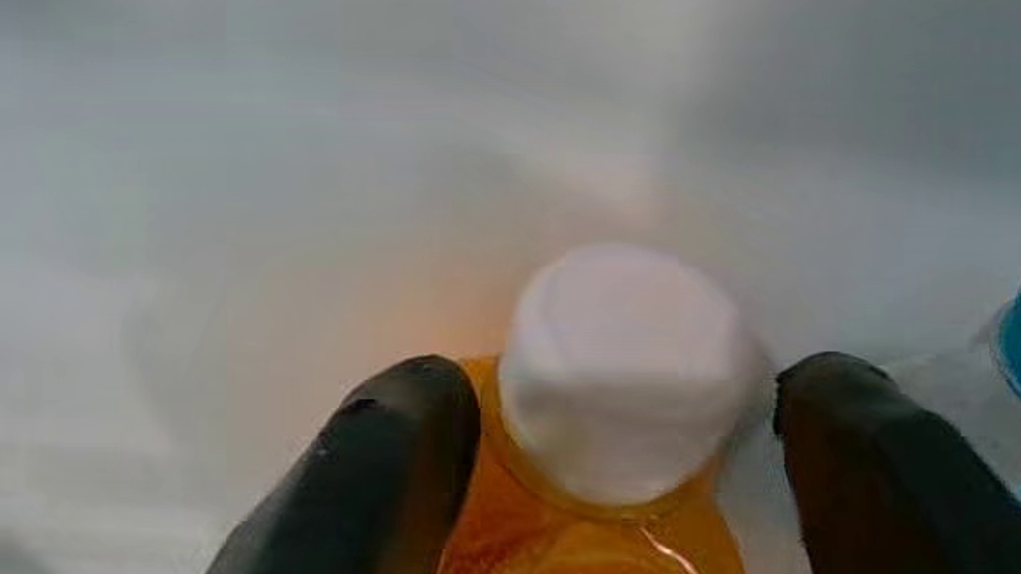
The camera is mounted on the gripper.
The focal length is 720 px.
The white cap @ x=629, y=370 — how wide is it in reality?
1: 3.2cm 2: 6.8cm
1
